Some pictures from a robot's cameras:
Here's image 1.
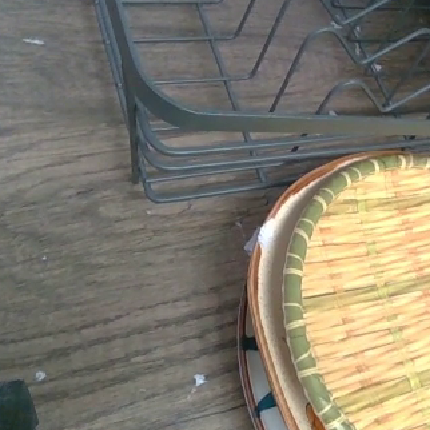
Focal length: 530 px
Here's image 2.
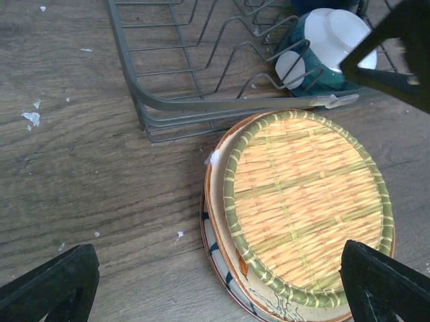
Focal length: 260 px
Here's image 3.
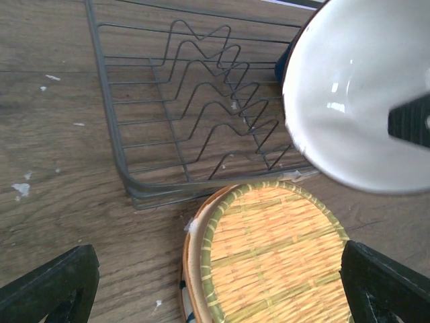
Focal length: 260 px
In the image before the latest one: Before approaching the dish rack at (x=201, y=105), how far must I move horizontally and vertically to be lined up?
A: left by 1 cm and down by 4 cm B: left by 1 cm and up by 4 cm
B: left by 1 cm and up by 4 cm
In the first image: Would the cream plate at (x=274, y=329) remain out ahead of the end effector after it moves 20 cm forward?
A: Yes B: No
B: No
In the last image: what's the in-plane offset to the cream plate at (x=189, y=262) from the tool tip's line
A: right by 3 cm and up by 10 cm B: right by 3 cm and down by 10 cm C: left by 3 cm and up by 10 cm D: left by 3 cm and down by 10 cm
D: left by 3 cm and down by 10 cm
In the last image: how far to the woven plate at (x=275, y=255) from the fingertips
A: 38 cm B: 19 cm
B: 19 cm
